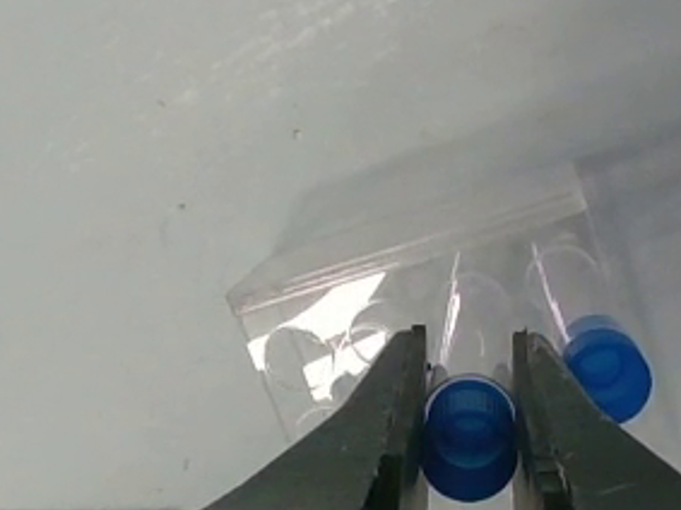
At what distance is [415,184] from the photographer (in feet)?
0.716

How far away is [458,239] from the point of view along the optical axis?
218 mm

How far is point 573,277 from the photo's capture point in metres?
0.214

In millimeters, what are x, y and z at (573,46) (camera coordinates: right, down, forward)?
(52, -46, 204)

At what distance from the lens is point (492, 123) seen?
211 mm

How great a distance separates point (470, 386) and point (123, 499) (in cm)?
15.1

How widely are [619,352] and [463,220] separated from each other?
0.089 metres

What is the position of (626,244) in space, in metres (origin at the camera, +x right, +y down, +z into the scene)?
(0.066, -0.003, 0.212)

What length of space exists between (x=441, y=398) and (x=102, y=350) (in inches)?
5.39

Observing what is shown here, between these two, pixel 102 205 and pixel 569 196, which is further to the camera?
pixel 102 205

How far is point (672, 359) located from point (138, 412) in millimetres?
133

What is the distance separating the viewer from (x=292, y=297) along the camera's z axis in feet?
0.752

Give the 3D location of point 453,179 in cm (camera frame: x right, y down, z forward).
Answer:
(2.6, -1.7, 21.6)

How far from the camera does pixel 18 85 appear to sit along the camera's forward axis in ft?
0.759

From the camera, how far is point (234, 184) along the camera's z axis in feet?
0.744

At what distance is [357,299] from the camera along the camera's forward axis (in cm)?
22.5

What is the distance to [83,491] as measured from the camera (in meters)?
0.255

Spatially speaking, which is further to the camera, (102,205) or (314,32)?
(102,205)

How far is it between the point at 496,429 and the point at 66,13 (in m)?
0.152

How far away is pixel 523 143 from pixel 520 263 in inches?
1.09
